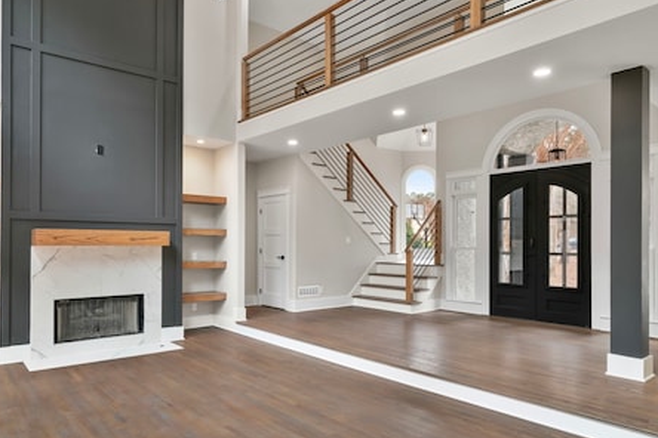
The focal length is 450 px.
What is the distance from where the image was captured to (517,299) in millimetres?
7065

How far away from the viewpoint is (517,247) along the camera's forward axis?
7.12m

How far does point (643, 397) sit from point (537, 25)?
9.72ft

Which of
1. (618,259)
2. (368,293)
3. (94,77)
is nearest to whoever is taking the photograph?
(618,259)

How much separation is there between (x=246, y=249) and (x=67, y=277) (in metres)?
3.61

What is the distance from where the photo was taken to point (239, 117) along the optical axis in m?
6.80

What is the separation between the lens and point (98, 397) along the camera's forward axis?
3.78 m

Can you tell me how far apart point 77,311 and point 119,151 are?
2.04 metres

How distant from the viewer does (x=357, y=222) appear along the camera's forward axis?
8.77 m

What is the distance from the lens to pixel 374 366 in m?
4.60

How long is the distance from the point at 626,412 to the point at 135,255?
208 inches

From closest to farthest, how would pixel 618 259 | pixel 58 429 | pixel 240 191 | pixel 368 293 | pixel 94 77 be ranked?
1. pixel 58 429
2. pixel 618 259
3. pixel 94 77
4. pixel 240 191
5. pixel 368 293

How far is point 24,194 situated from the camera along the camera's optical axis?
192 inches

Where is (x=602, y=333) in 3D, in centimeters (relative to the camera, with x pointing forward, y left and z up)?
(601, -352, -150)

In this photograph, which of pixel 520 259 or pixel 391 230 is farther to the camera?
pixel 391 230

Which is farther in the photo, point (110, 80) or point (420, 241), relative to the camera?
point (420, 241)

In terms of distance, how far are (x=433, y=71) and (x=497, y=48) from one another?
0.60m

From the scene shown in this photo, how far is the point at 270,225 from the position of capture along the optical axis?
8.20 m

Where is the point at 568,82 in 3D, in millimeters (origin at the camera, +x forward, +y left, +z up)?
(4407, -2212, 1266)

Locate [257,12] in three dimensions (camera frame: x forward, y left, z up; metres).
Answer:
(8.46, 1.35, 3.80)

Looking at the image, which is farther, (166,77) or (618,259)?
(166,77)

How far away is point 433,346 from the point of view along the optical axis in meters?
5.14

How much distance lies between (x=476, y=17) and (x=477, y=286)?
465 centimetres
